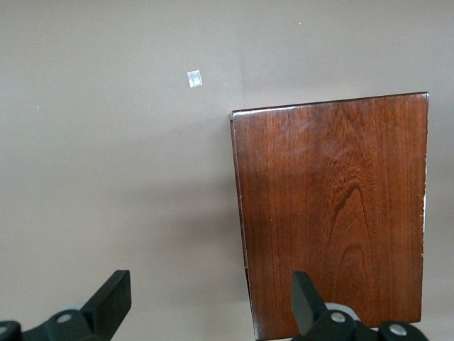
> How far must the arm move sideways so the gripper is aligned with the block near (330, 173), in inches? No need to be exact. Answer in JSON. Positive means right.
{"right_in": 6}
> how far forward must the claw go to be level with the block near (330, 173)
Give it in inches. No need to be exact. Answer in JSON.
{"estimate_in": 8}
